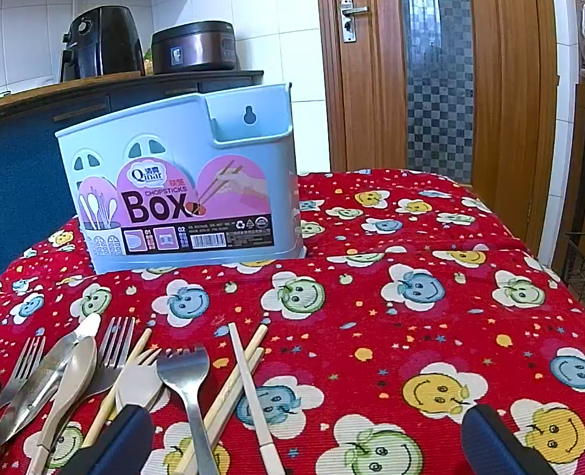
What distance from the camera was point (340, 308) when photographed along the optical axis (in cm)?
21.8

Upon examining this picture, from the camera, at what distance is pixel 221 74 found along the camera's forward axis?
3.938 feet

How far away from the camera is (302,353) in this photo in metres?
0.184

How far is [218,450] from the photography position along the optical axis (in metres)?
0.132

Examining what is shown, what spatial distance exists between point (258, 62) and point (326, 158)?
50.0 centimetres

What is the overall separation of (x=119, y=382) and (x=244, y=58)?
1.527 metres

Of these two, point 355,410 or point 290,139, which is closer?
point 355,410

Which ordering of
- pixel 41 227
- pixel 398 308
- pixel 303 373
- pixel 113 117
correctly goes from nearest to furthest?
pixel 303 373
pixel 398 308
pixel 113 117
pixel 41 227

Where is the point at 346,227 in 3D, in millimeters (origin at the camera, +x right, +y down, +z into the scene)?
(52, -10, 357)

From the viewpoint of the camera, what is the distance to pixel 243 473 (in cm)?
12.0

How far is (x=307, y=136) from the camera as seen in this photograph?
4.915 feet

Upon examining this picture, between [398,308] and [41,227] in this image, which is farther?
[41,227]

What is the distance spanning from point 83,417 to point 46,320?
12.4cm

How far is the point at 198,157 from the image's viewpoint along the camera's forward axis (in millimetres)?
247

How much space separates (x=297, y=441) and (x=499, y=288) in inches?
6.69

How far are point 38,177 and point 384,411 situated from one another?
77.7 cm

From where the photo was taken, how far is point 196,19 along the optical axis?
143.2cm

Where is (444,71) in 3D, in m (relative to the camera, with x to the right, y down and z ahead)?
(0.540, -0.634, 1.202)

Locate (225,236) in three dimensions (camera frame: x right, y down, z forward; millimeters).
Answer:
(-49, -1, 270)

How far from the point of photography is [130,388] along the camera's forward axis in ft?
0.534

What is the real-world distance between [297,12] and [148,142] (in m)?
1.342

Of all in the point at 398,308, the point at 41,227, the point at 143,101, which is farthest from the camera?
the point at 143,101

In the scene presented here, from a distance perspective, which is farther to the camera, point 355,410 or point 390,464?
point 355,410
